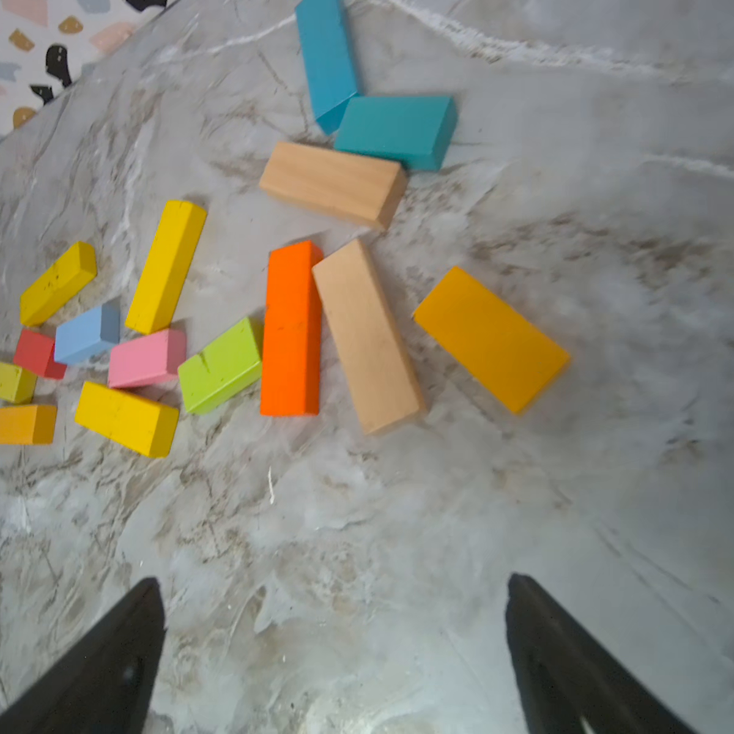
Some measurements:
The span of the yellow block near (486, 334) along its longest direction is 6 cm.
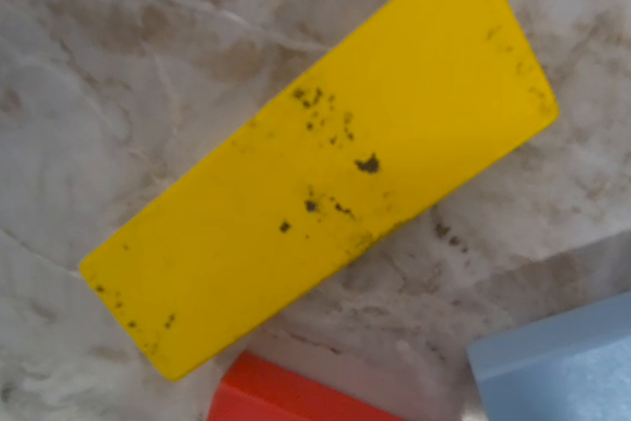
The span of the yellow bar near (426, 94) along its longest direction is 9 cm.
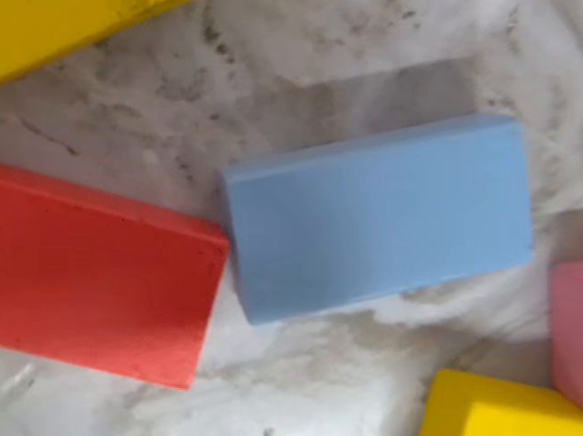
The span of the light blue block near (372, 218) along its longest direction is 6 cm.
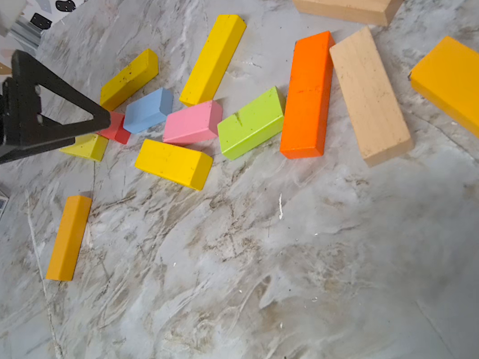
The span of the orange bar near (305, 125) along its longest direction is 9 cm.
